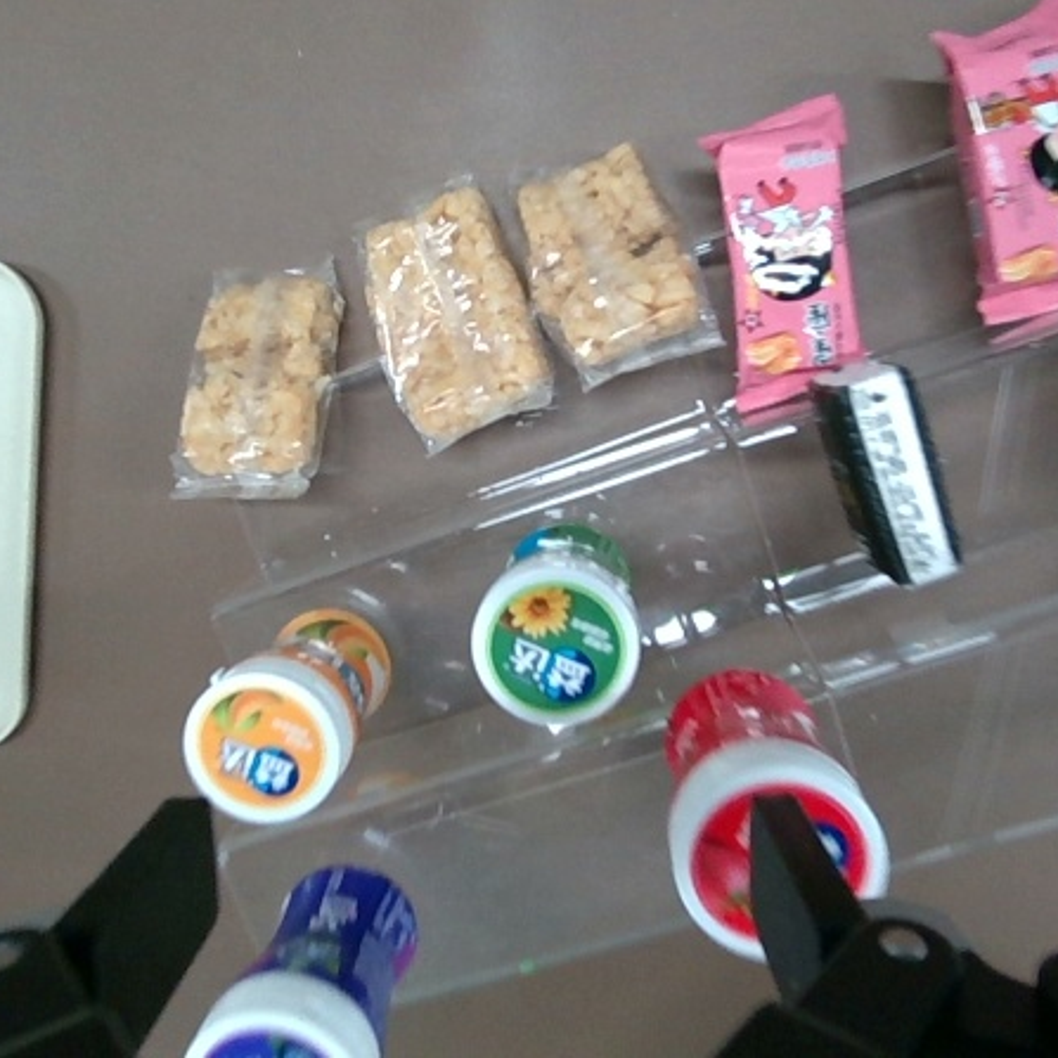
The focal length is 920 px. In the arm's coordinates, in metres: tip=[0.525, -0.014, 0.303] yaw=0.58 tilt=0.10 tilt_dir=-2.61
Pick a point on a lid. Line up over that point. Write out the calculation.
Lid: pixel (555, 644)
Where the gripper would land: (561, 605)
Offset right in the picture ~ -0.002 m
Offset up in the picture ~ -0.013 m
Picture right, in the arm's axes = (cos(yaw), sin(yaw)) = (cos(0.58), sin(0.58)) = (0.836, 0.548)
Picture up, in the arm's axes = (-sin(yaw), cos(yaw)) = (-0.548, 0.836)
Move = offset right * picture right + offset up * picture up = -0.002 * (0.836, 0.548) + (-0.013) * (-0.548, 0.836) = (0.005, -0.012) m
Target = tip + move = (0.525, -0.014) + (0.005, -0.012) = (0.530, -0.026) m
Distance to move = sqrt(0.005**2 + (-0.012)**2) = 0.013 m
Lined up before the move (within 0.02 m)? 0.013 < 0.02, so yes
